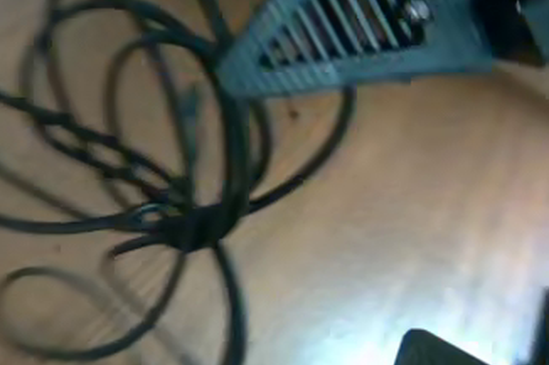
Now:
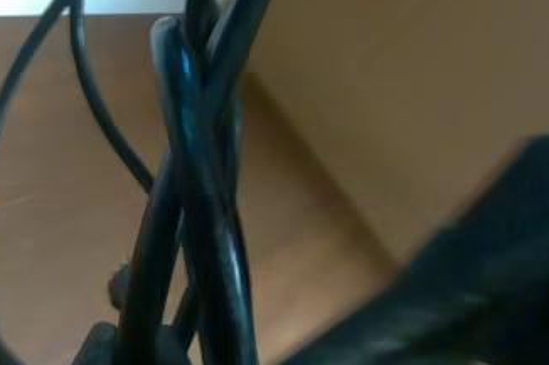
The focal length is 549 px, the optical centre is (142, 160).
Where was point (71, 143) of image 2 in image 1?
[91, 56]
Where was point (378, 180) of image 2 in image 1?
out of view
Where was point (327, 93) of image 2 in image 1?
out of view
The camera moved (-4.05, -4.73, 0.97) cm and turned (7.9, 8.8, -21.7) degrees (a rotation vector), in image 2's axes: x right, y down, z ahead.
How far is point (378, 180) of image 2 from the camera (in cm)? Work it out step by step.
Match in image 1: out of view, so can't triangulate
Depth: about 89.4 cm
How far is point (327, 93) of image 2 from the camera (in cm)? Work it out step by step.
Match in image 1: out of view, so can't triangulate
Depth: about 92.1 cm
